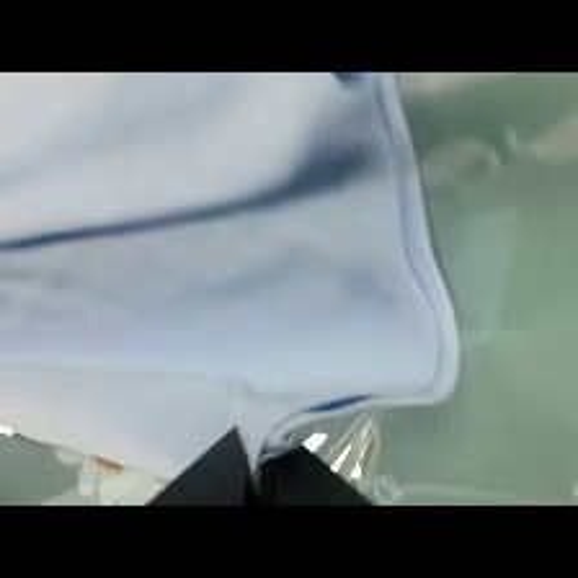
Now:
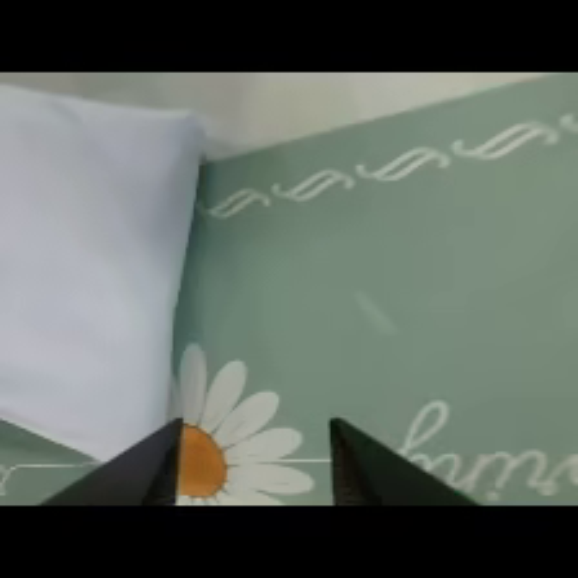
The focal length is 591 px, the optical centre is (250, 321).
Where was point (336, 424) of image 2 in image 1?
on the gripper
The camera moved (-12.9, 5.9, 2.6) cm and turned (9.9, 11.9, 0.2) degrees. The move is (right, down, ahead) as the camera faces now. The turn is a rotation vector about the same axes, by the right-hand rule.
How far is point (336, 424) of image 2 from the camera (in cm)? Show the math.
Match in image 1: it moves with the camera, so can't triangulate
Depth: about 19.0 cm
